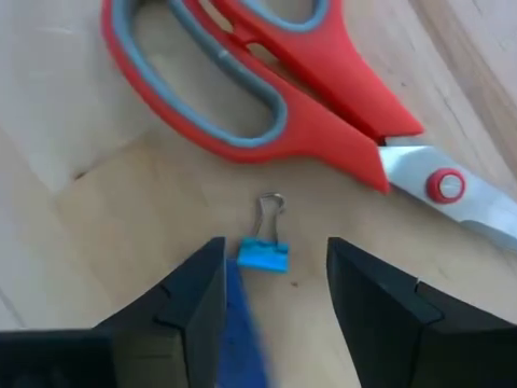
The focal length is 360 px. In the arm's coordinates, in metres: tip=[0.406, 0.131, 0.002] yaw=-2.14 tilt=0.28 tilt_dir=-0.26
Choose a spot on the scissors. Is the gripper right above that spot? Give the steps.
Scissors: pixel (275, 80)
Spot straight below the gripper: (286, 254)
Offset right in the image ≈ -0.004 m
Offset up in the image ≈ 0.051 m
Image right, in the arm's axes = (cos(yaw), sin(yaw)) = (cos(-2.14), sin(-2.14)) = (-0.539, -0.842)
Image up, in the arm's axes = (-sin(yaw), cos(yaw)) = (0.842, -0.539)
Move = offset right * image right + offset up * image up = -0.004 * (-0.539, -0.842) + 0.051 * (0.842, -0.539) = (0.045, -0.024) m
New position = tip + move = (0.406, 0.131) + (0.045, -0.024) = (0.451, 0.107) m
Distance to move = sqrt(0.045^2 + (-0.024)^2) = 0.051 m
Lined up (within 0.02 m)? 0.051 >= 0.02, so no
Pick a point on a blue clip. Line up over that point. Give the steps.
Blue clip: pixel (262, 255)
Spot straight below the gripper: (286, 254)
Offset right in the image ≈ -0.008 m
Offset up in the image ≈ 0.000 m
Image right, in the arm's axes = (cos(yaw), sin(yaw)) = (cos(-2.14), sin(-2.14)) = (-0.539, -0.842)
Image up, in the arm's axes = (-sin(yaw), cos(yaw)) = (0.842, -0.539)
Move = offset right * image right + offset up * image up = -0.008 * (-0.539, -0.842) + 0.000 * (0.842, -0.539) = (0.004, 0.007) m
New position = tip + move = (0.406, 0.131) + (0.004, 0.007) = (0.410, 0.138) m
Distance to move = sqrt(0.004^2 + 0.007^2) = 0.008 m
Lined up to begin with (within 0.02 m)? 0.008 < 0.02, so yes
